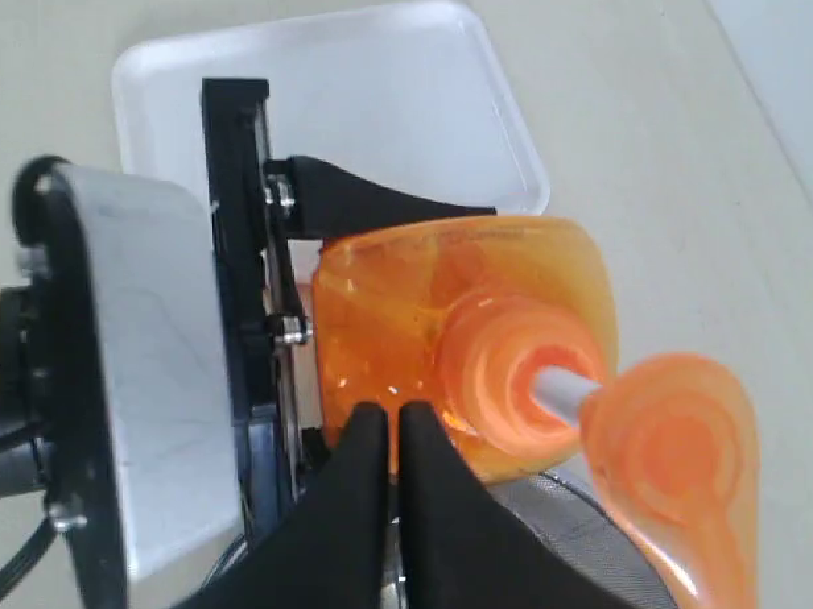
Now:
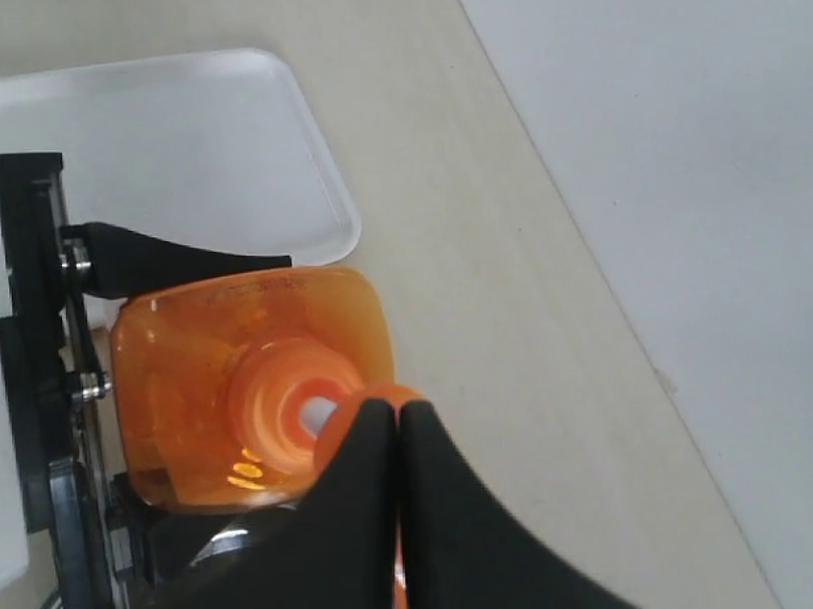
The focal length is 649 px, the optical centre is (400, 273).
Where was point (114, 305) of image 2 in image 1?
[315, 247]
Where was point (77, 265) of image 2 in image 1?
[281, 202]
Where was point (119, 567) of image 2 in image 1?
hidden
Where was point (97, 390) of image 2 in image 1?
[299, 336]
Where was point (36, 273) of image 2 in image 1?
[241, 209]
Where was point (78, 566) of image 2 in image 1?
[268, 519]
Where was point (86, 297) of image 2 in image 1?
[287, 238]
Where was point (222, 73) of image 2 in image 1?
[409, 24]
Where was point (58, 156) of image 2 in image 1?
[264, 83]
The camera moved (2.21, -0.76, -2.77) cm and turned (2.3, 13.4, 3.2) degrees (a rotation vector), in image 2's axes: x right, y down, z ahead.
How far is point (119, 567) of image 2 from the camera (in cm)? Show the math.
Same point in image 1: hidden, so can't triangulate
Depth ≈ 21.5 cm
